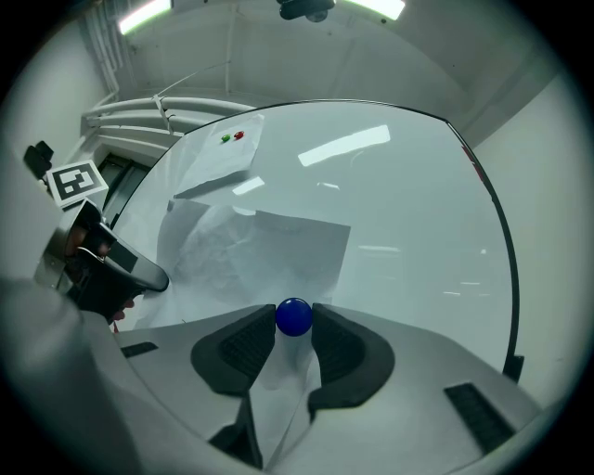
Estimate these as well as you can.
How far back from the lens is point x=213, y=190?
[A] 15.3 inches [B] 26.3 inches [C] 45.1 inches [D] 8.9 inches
D
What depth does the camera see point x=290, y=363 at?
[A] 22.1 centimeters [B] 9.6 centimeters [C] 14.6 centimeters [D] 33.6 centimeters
B
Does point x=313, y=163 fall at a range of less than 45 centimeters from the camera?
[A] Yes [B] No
A
